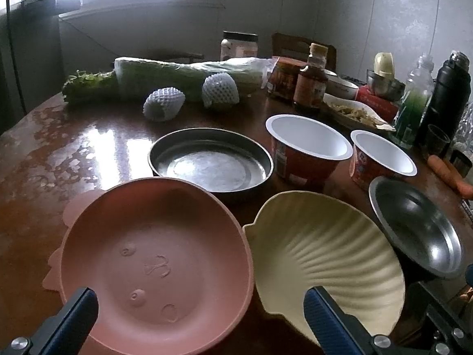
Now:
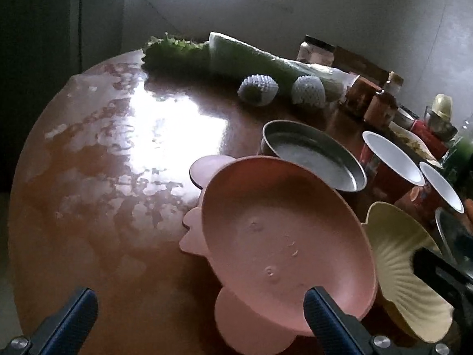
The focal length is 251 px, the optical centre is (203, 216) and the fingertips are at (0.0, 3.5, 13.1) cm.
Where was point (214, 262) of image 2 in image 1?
[66, 296]
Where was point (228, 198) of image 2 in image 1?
[103, 228]
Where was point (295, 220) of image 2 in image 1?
[171, 237]
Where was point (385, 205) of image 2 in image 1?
[293, 194]
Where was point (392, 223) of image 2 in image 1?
[309, 211]
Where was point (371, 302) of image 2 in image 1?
[238, 319]
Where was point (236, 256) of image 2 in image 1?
[104, 285]
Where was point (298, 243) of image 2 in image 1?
[170, 261]
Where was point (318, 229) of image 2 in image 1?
[194, 242]
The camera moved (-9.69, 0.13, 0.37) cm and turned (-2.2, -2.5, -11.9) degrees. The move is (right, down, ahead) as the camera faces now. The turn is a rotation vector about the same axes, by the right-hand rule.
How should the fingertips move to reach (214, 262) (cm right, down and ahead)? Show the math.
In image 1: (66, 296)
Lens distortion: too large to triangulate
Estimated depth: about 14.3 cm
Right of the camera = (x - centre x) * depth / focal length = (214 - 203) * 14.3 / 251 = 0.6 cm
Down from the camera = (y - centre y) * depth / focal length = (262 - 216) * 14.3 / 251 = 2.6 cm
Offset = (right, down, depth) - fingertips = (0.6, 2.6, 14.3) - (0.0, 3.5, 13.1) = (0.6, -0.9, 1.2) cm
If I closed now, would that point be between the fingertips? maybe
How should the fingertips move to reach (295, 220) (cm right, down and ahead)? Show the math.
In image 1: (171, 237)
Lens distortion: small
Without the rotation = (171, 237) rotated by (2.2, 2.5, 11.9) degrees = (179, 221)
Disparity in x = 179 - 295 = -116 px
Pixels from centre = 179 - 203 = -24 px
Depth = (focal length * move right - pixels from centre * move ahead) / disparity = (251 * (-9.69) - (-24) * 0.37) / (-116) = (-2432.19 - (-8.88)) / (-116) = -2423.31 / (-116) = 20.9 cm
Right of the camera: about 8.0 cm
Down from the camera: about 0.4 cm
Offset = (right, down, depth) - fingertips = (8.0, 0.4, 20.9) - (0.0, 3.5, 13.1) = (8.0, -3.1, 7.8) cm
If I closed now, would that point be between the fingertips? no
